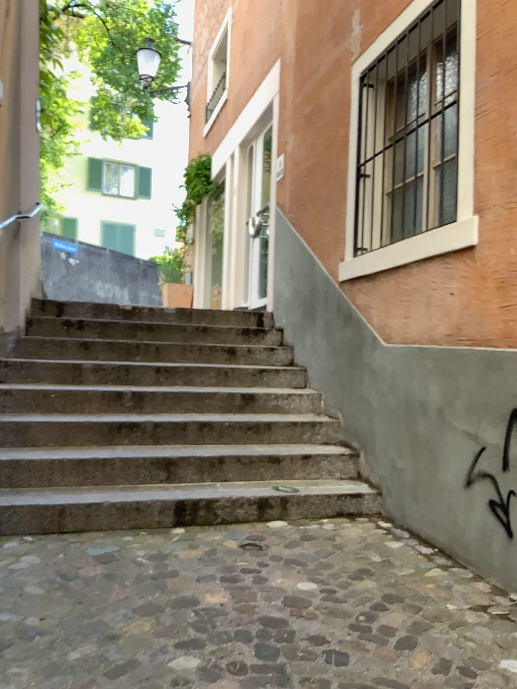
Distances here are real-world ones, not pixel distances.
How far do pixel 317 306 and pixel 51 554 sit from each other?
254cm

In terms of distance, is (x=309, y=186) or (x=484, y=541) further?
(x=309, y=186)

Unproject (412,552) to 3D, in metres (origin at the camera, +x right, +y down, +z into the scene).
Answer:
(0.71, 0.97, 2.69)

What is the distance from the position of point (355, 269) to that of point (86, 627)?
8.44 feet

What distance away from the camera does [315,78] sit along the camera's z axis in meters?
4.63

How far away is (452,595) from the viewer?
7.40 feet

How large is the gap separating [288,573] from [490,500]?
89cm

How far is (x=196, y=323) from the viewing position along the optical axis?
4.98m

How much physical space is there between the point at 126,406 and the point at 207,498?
42.5 inches

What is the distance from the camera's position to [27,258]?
14.0ft

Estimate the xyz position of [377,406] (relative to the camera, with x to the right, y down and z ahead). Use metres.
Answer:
(0.70, 0.38, 3.43)

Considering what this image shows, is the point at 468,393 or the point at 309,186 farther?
the point at 309,186

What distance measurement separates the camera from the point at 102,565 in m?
2.42

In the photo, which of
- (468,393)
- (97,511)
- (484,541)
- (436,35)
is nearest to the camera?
(484,541)

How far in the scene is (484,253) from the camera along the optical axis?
255 cm

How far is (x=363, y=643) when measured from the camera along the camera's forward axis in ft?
6.11

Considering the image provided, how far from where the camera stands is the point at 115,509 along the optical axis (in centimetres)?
294

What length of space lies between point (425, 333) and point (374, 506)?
3.42 ft

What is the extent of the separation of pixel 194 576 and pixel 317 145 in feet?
11.1

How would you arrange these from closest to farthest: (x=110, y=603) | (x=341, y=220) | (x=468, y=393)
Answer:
1. (x=110, y=603)
2. (x=468, y=393)
3. (x=341, y=220)

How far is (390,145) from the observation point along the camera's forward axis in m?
3.42

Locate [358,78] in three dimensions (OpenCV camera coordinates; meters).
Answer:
(0.65, -1.74, 3.80)

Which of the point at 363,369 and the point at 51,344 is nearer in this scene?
the point at 363,369
